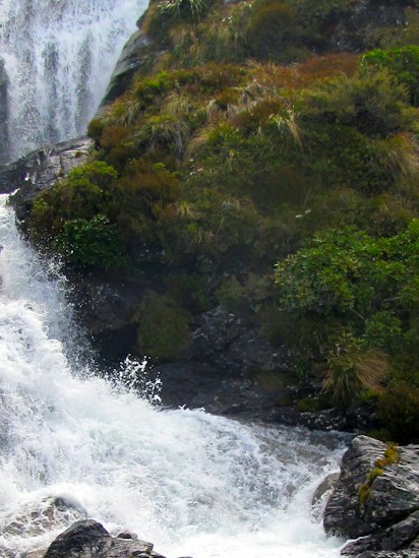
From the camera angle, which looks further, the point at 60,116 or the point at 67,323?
the point at 60,116

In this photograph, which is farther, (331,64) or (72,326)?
(331,64)

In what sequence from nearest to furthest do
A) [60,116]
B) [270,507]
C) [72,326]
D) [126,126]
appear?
[270,507]
[72,326]
[126,126]
[60,116]

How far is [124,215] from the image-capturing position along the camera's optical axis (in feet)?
47.1

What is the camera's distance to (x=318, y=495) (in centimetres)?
958

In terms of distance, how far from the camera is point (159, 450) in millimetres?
10804

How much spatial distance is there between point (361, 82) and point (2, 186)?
810 cm

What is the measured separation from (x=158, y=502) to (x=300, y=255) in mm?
4989

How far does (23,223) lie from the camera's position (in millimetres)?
14949

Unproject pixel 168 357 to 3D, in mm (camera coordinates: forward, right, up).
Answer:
(13055, -763, -1458)

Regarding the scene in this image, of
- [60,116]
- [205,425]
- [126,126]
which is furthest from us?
[60,116]

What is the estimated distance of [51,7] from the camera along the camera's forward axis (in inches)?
1027

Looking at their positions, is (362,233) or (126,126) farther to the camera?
(126,126)

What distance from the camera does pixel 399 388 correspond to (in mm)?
10777

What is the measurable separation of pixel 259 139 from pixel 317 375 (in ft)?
17.0

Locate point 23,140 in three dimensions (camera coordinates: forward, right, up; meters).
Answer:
(22.47, -5.59, 3.97)

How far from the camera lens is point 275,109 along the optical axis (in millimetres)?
15332

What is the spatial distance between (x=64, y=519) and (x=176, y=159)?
8619 millimetres

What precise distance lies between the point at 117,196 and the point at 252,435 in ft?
19.3

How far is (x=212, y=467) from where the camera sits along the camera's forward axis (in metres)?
10.5

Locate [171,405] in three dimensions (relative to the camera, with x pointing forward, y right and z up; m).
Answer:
(12.36, -0.67, -2.22)

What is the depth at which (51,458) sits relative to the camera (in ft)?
34.4

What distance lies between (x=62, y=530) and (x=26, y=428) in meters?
2.64
